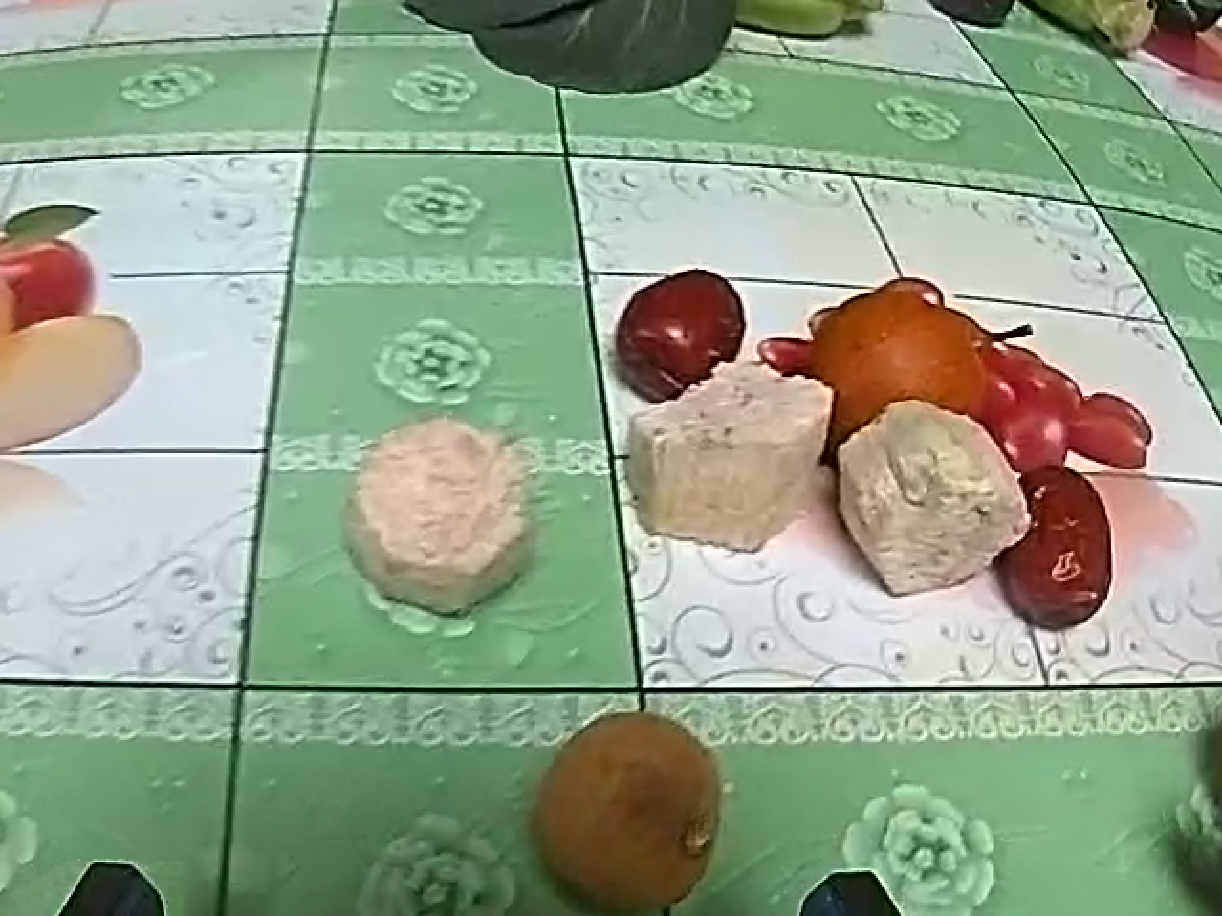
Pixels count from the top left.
Question: Please work out how wide the brown round fruit at (635, 796) is. Measure in m.
Answer: 0.023

Question: What distance separates the brown round fruit at (635, 796) from the camera (m)?
Answer: 0.141

